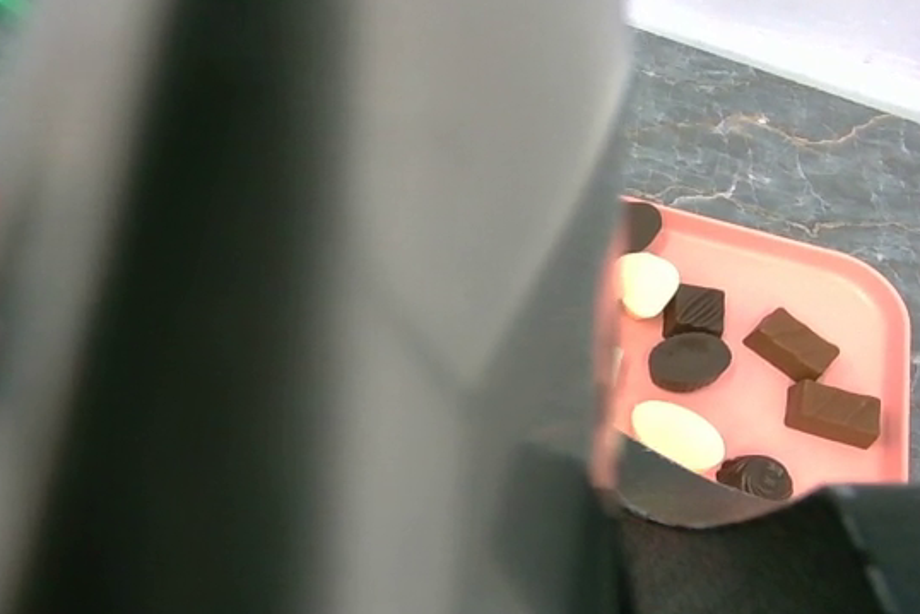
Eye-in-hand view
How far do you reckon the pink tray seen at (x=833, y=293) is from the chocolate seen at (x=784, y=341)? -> 5.0 cm.
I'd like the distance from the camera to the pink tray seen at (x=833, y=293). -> 33.3 cm.
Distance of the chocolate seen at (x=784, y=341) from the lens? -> 30.8 cm.
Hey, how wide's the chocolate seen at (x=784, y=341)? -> 2.2 cm.
